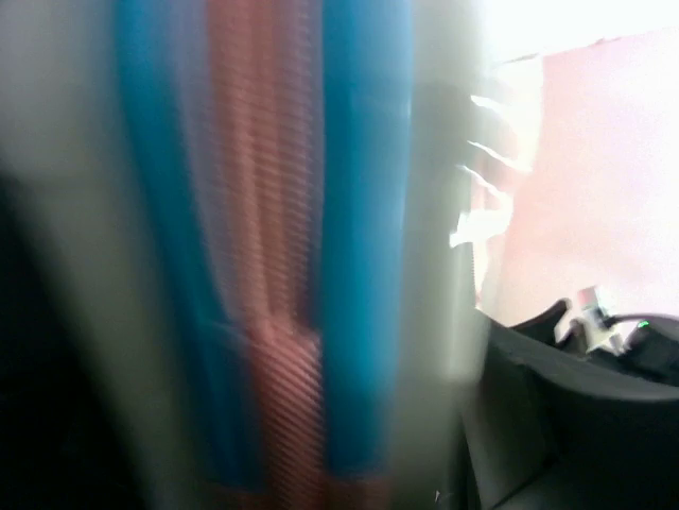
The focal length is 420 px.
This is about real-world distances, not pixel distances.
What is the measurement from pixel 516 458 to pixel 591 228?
0.87 m

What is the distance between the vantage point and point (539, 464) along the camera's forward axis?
2.96 inches

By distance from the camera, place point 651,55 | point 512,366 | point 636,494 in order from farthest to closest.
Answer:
point 651,55
point 512,366
point 636,494

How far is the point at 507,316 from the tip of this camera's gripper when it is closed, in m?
0.83

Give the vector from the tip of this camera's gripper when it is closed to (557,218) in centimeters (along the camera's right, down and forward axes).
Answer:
(44.1, -9.4, 69.0)

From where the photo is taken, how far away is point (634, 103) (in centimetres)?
72.8

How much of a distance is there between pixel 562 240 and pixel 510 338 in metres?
0.85

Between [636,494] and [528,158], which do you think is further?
[528,158]

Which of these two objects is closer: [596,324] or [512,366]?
[512,366]

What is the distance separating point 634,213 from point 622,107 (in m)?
0.20

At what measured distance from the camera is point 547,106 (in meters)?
0.79

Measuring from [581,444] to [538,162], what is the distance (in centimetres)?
87.0

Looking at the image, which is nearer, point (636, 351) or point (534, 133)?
point (636, 351)

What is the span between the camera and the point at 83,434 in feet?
0.25

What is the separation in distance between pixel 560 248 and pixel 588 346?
1.181 feet

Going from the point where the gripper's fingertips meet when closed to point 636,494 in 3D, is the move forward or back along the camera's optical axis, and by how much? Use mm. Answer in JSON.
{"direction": "back", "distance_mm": 93}

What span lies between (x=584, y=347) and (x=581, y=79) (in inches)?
19.99

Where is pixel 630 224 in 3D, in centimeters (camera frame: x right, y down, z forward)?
(54.8, -5.9, 78.5)

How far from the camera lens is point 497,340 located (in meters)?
0.10

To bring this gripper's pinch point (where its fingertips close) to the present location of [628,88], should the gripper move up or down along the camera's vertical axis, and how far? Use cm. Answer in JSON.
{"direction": "up", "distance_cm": 31.2}

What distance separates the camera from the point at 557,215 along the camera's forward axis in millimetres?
838

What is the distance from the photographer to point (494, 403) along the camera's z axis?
98mm

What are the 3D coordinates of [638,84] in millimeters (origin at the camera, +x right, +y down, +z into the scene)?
(513, -297, 717)

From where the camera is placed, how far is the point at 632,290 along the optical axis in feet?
2.64

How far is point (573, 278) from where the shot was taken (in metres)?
0.85

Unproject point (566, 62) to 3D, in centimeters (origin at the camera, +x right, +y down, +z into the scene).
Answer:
(40.8, -35.4, 75.4)

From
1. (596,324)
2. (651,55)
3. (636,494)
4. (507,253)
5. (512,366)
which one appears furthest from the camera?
(507,253)
